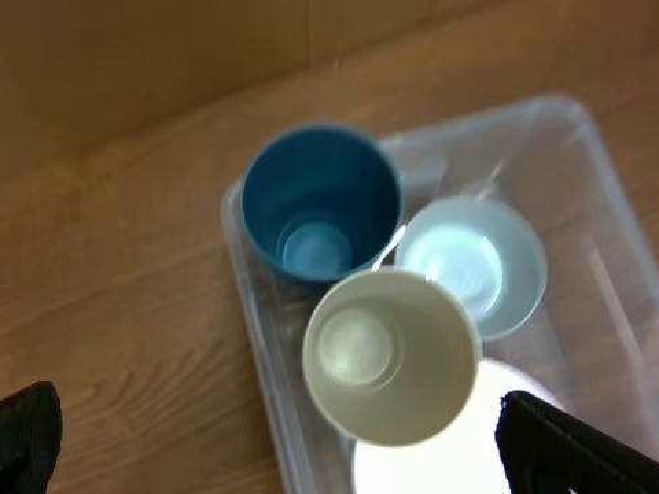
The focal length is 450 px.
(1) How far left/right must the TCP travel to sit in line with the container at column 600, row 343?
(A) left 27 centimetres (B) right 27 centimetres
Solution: B
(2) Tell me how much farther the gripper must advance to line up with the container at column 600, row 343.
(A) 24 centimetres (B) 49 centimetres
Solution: A
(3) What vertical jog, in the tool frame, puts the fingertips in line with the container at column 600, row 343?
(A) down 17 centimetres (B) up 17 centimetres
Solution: A
